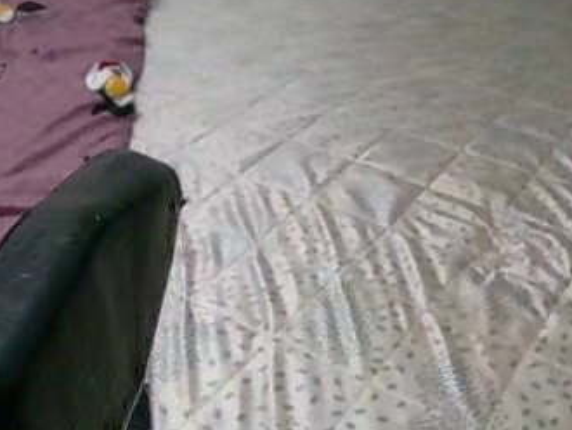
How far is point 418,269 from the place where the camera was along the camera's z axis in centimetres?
68.4

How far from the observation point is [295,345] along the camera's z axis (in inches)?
24.10

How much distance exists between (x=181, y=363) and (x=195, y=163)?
293mm

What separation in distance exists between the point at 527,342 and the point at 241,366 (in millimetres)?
244

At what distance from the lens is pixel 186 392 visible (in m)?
0.579

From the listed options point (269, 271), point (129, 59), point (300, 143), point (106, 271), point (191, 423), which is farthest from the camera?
point (129, 59)

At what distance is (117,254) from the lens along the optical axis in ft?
0.265

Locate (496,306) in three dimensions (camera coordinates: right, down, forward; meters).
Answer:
(0.193, 0.083, 0.644)

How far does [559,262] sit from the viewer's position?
2.265 feet

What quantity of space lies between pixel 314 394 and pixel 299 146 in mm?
366

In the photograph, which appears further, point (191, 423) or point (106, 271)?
point (191, 423)

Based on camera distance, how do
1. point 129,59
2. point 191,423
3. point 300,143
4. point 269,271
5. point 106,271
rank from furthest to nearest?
point 129,59 → point 300,143 → point 269,271 → point 191,423 → point 106,271

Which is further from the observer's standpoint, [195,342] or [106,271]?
[195,342]

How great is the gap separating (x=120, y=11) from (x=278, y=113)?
36.8cm

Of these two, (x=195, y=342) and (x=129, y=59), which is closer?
(x=195, y=342)

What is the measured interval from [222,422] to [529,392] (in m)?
0.241

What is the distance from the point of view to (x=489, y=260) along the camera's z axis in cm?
69.4

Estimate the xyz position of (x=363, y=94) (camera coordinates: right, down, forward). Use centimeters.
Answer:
(10.8, -16.9, 97.4)

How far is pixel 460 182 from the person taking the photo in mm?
801

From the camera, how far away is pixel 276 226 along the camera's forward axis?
2.425 ft

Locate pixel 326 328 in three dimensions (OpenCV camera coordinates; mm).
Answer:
(36, 97, 627)

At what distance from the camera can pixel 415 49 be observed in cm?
110.7
